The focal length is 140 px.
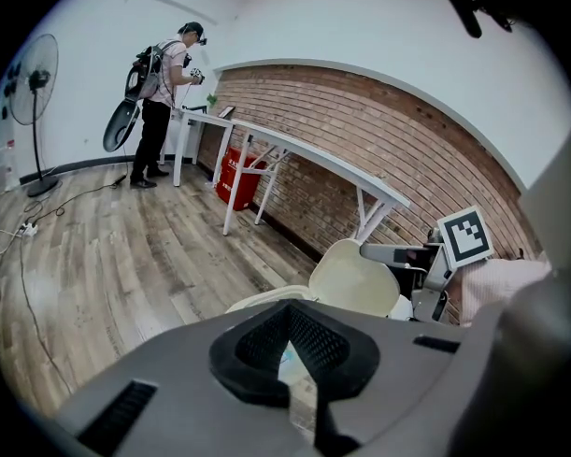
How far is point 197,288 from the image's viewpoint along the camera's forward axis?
0.612 meters

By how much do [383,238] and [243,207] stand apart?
1.230 metres

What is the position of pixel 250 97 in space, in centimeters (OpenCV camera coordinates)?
(-35.2, -133.6, 110.1)

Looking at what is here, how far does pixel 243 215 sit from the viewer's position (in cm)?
129.8

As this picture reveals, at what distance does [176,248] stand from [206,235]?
0.229 meters

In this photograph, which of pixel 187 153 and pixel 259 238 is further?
pixel 187 153

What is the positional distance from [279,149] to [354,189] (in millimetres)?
693

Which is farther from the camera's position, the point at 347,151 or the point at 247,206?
the point at 247,206

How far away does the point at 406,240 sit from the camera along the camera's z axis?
30.28 inches

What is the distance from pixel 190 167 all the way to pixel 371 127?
216.7 cm

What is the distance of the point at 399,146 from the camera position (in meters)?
0.657

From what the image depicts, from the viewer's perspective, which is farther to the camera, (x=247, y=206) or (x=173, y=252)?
(x=247, y=206)

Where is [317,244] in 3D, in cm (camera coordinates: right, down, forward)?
(26.2, 13.2, 114.1)

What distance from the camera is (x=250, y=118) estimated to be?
116.4 centimetres

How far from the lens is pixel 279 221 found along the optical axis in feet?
4.222

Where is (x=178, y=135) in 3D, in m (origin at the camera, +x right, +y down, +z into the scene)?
(-1.535, -1.321, 1.497)

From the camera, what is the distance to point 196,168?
68.78 inches

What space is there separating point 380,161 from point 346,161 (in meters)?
0.228

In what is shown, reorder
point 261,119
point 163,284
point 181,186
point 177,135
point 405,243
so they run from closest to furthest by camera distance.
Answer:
point 163,284 → point 405,243 → point 261,119 → point 181,186 → point 177,135

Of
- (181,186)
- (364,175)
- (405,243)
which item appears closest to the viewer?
(364,175)

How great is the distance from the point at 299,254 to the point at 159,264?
983 mm

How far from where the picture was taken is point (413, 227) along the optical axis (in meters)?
0.726

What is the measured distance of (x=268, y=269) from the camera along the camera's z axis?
0.912m
